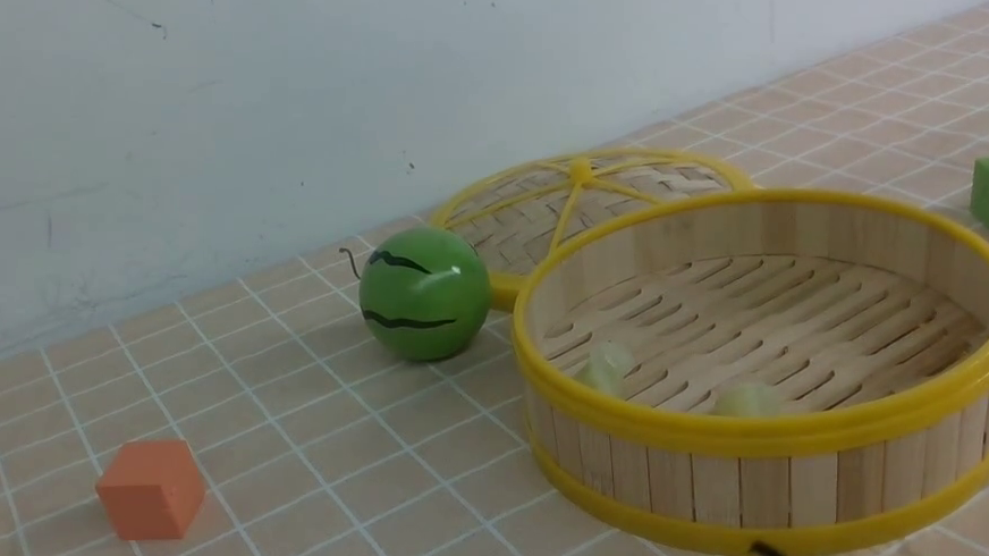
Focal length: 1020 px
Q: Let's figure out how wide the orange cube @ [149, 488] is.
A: 54 mm
